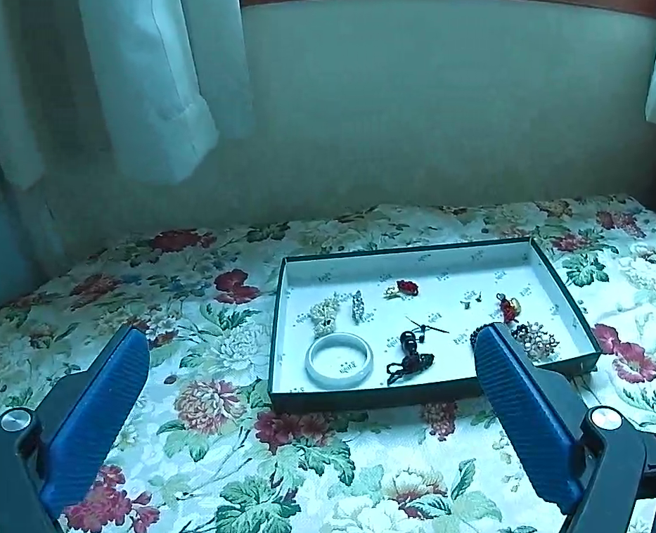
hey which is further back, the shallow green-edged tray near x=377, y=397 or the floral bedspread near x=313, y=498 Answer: the shallow green-edged tray
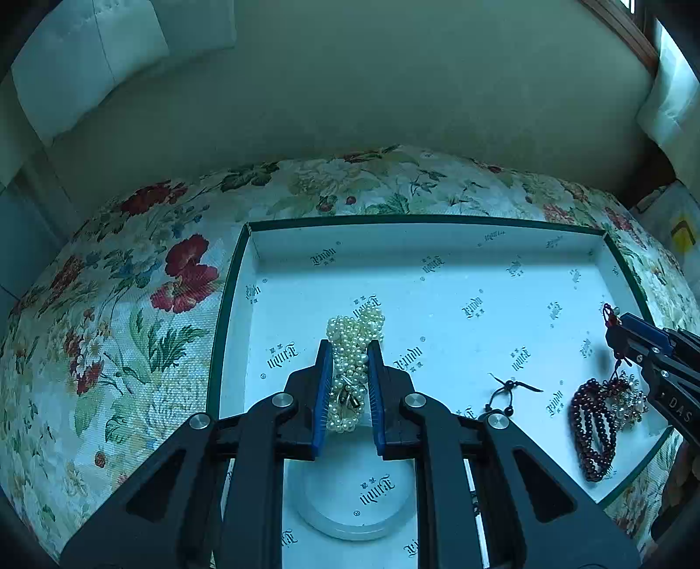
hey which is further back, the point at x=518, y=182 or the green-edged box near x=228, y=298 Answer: the point at x=518, y=182
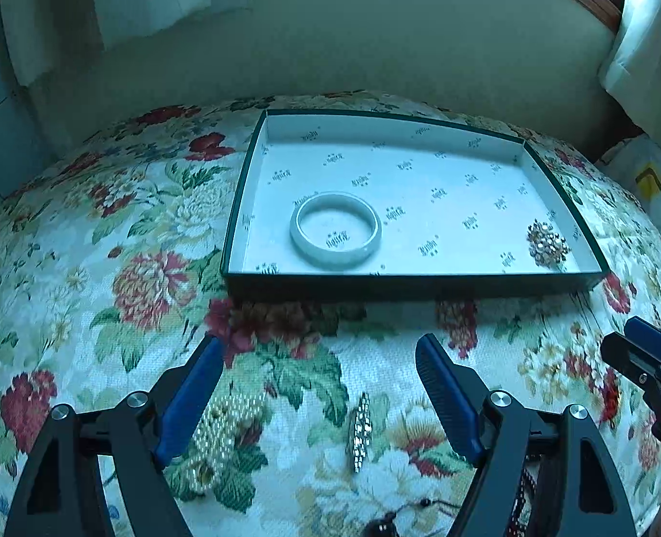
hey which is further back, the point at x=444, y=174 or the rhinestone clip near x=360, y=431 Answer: the point at x=444, y=174
